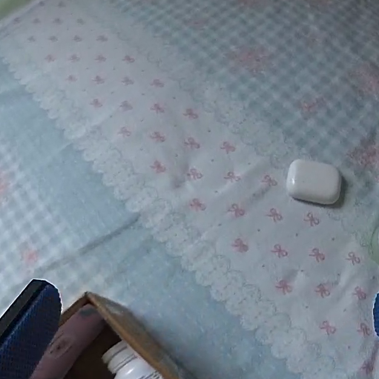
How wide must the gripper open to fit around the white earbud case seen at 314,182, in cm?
6.2

